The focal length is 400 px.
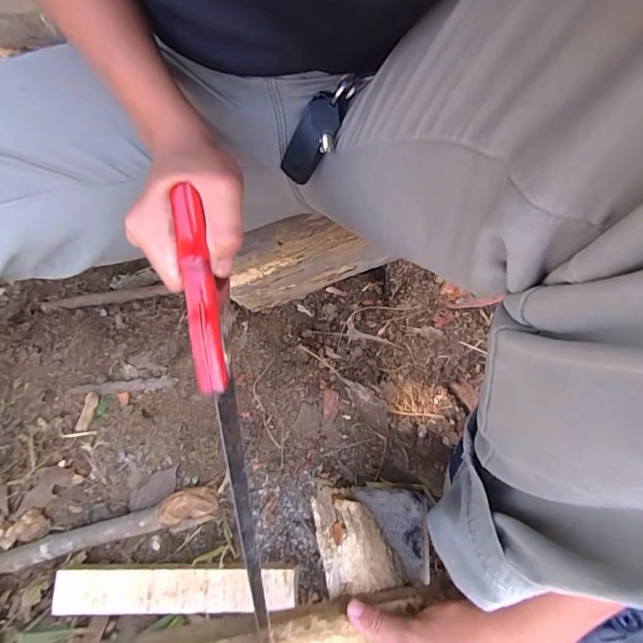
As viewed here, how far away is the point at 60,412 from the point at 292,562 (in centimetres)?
39.7

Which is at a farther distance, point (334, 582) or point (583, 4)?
point (334, 582)

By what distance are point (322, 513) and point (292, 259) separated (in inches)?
11.59

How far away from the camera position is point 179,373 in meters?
0.585

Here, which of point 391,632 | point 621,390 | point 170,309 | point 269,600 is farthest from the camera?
point 170,309

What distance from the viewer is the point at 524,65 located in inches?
3.93

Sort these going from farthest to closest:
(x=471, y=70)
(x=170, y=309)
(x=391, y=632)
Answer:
(x=170, y=309) > (x=391, y=632) > (x=471, y=70)

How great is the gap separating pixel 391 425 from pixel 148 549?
0.354m

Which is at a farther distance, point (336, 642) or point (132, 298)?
point (132, 298)

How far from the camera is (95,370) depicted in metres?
0.608

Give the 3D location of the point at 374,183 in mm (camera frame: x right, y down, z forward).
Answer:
(33, -87, 253)

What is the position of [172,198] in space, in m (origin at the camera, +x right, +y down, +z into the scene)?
(-0.096, -0.080, 0.259)

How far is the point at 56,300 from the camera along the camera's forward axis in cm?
70.2

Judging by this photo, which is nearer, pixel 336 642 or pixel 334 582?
pixel 336 642

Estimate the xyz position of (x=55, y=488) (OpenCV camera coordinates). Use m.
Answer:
(-0.364, 0.228, 0.550)

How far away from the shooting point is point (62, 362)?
62.6cm

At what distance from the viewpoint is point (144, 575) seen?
1.539 ft

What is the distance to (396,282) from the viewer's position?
24.60 inches

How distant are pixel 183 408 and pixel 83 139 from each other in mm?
364

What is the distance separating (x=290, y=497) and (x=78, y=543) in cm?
26.8

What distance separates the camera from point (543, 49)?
93 millimetres

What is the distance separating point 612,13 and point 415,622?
0.371m

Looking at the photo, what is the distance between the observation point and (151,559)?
514mm
